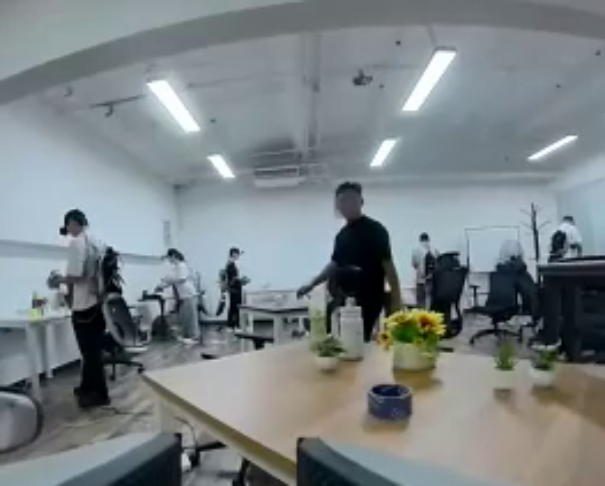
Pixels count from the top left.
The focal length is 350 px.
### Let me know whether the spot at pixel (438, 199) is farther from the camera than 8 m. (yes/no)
No

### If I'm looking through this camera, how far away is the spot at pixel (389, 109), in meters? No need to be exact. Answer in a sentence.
From the look of it, the spot at pixel (389, 109) is 5.4 m from the camera.

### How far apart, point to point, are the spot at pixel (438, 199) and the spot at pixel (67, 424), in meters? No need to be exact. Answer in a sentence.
As the crow flies, the spot at pixel (438, 199) to the spot at pixel (67, 424) is 6.1 m.

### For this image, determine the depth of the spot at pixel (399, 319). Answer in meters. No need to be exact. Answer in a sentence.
The distance between the lens and the spot at pixel (399, 319) is 1.0 m.

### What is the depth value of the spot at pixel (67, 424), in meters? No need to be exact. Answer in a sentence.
The distance from the camera to the spot at pixel (67, 424) is 2.0 m.

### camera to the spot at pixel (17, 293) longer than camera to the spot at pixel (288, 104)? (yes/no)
No

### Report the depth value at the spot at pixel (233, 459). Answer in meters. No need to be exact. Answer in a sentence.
Looking through the camera, the spot at pixel (233, 459) is about 1.7 m away.

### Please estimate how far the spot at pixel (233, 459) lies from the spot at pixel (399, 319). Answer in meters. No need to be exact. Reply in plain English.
Straight-line distance, the spot at pixel (233, 459) to the spot at pixel (399, 319): 1.4 m.

